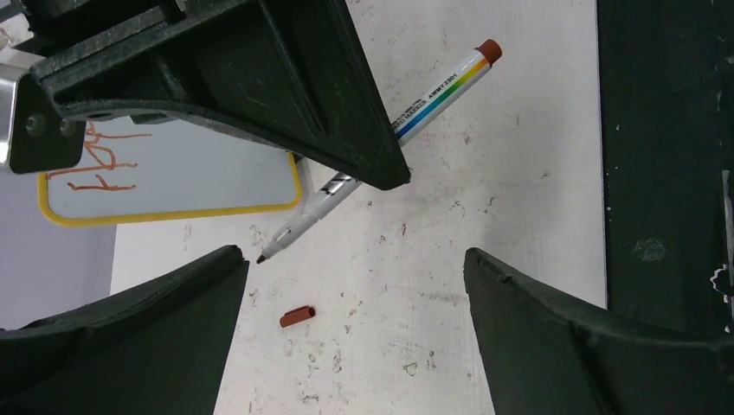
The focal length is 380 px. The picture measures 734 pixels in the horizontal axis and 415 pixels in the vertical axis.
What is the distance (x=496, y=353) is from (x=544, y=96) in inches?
9.60

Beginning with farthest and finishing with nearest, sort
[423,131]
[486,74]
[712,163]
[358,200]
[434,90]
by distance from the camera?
1. [358,200]
2. [423,131]
3. [486,74]
4. [712,163]
5. [434,90]

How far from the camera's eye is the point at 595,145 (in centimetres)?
26.7

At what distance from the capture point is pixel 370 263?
1.173ft

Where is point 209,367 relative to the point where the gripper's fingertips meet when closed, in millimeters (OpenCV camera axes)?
(-44, 32, -31)

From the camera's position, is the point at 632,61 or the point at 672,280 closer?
the point at 672,280

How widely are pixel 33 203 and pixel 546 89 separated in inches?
28.48

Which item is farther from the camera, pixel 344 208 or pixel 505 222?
pixel 344 208

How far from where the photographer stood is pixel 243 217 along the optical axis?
461 millimetres

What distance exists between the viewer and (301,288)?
0.400 metres

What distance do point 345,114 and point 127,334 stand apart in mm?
95

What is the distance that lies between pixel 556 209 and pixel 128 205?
1.104 feet

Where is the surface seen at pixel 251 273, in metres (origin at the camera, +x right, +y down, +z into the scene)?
(-0.135, 0.073, 0.444)

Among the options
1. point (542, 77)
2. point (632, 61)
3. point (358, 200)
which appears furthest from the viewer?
point (358, 200)

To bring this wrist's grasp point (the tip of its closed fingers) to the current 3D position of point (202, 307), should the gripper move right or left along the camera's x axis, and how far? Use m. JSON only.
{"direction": "left", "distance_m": 0.043}

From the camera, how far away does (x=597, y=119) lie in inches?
10.54

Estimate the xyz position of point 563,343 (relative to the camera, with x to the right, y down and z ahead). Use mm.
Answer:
(39, 26, 72)

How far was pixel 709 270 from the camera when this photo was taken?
0.227m

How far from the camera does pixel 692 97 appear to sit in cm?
23.8

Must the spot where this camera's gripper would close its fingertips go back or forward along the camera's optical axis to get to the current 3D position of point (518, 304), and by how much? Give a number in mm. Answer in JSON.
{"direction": "back", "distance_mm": 56}

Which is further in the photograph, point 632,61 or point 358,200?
point 358,200

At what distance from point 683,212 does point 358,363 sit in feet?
0.917

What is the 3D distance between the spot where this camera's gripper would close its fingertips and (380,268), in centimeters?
20.6

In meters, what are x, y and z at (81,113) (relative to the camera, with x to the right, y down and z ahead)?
(-0.093, -0.032, 0.121)

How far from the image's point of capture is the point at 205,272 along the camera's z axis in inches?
4.46

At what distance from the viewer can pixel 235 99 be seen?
133 millimetres

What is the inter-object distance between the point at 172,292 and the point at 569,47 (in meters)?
0.314
